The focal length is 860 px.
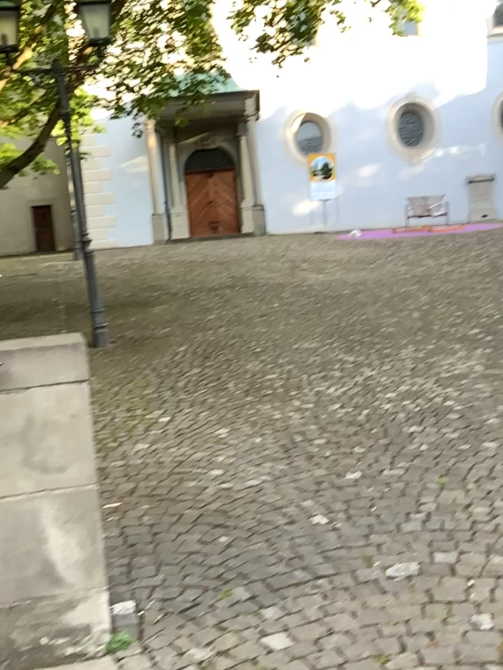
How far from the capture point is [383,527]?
3.28 meters

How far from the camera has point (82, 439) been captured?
2.55m

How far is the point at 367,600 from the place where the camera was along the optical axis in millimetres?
2693

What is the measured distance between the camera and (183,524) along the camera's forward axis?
3.54m

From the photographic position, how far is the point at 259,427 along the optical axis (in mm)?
4927

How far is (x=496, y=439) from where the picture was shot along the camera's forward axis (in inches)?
169

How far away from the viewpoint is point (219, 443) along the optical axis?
4.68m

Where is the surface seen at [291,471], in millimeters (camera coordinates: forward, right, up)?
(4087, 190, -648)

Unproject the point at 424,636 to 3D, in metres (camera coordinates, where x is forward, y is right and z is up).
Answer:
(2.44, 0.48, -0.84)

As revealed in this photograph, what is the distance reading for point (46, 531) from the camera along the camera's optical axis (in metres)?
2.52

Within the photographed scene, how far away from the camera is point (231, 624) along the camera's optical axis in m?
2.62

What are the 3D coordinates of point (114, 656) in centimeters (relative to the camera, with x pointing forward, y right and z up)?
(249, -39, -92)
